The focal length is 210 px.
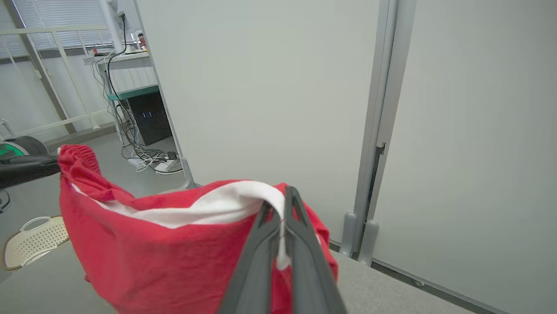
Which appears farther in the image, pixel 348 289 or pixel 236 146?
pixel 236 146

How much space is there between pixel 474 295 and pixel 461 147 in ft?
1.385

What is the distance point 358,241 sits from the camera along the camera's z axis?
73.7 centimetres

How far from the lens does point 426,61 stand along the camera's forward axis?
17.43 inches

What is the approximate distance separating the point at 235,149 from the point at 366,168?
0.554 meters

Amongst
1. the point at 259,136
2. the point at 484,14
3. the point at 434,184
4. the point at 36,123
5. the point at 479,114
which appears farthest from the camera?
the point at 36,123

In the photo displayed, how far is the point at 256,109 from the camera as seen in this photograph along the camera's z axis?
780 mm

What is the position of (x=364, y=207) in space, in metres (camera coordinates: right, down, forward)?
(0.272, 0.102, 0.672)

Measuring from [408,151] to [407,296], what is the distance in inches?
13.14

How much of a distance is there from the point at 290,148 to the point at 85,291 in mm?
629

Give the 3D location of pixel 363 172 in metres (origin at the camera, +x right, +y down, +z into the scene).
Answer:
(0.252, -0.006, 0.628)

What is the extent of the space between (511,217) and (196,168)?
1262 mm

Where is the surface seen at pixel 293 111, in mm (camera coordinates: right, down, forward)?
(53, -204, 690)

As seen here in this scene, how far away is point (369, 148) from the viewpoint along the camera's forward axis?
59.3 centimetres

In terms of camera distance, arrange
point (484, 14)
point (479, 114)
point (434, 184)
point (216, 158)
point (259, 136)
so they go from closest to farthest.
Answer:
point (484, 14) → point (479, 114) → point (434, 184) → point (259, 136) → point (216, 158)

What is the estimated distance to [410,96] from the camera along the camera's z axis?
19.07 inches

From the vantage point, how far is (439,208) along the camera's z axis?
0.533m

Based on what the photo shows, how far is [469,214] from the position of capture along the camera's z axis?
49.6 centimetres

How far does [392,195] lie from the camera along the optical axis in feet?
1.964

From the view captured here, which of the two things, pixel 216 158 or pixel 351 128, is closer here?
pixel 351 128

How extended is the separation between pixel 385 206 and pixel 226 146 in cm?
68.4

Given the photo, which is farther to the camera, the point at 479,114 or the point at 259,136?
the point at 259,136

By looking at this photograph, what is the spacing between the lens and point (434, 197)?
0.532 metres
